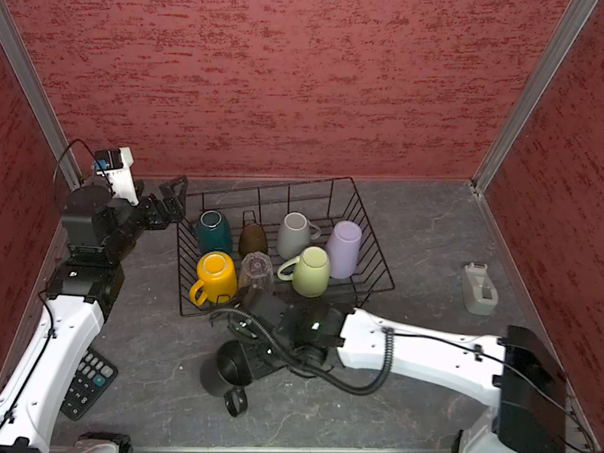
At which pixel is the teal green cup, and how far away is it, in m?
(213, 231), 0.951 m
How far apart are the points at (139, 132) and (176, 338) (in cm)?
55.7
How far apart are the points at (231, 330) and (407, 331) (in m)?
0.240
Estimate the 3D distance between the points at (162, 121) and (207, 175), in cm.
22.6
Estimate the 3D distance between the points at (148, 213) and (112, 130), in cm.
56.5
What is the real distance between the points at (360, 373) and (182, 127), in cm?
74.4
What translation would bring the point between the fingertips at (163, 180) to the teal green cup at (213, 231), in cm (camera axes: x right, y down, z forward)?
6.8, 9.5, 19.2
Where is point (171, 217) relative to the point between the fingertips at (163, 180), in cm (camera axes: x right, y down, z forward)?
2.8, 6.6, -6.5
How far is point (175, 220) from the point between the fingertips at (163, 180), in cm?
10.0
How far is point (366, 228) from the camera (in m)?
1.002
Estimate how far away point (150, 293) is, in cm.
99.8
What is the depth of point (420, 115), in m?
1.101
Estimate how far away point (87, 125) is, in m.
1.129
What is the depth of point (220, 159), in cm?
122.1
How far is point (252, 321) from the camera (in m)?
0.579
